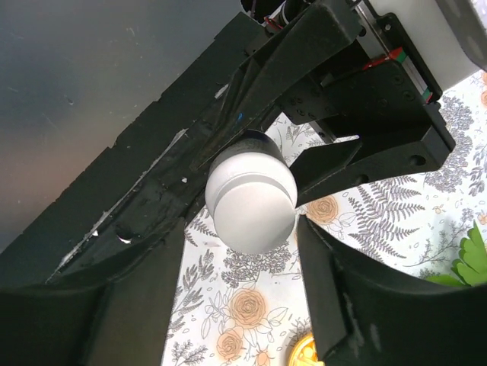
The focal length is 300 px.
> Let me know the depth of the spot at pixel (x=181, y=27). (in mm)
Close to 407 mm.
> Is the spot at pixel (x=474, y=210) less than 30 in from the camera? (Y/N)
Y
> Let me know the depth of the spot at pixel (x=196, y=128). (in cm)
The depth is 37.2 cm.
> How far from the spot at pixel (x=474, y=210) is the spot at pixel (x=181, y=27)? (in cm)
Roughly 46.7 cm in a straight line.
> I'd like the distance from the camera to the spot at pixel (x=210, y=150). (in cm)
Its depth is about 17.9 cm.
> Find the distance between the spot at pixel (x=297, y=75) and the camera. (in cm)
I'd estimate 14.8 cm.
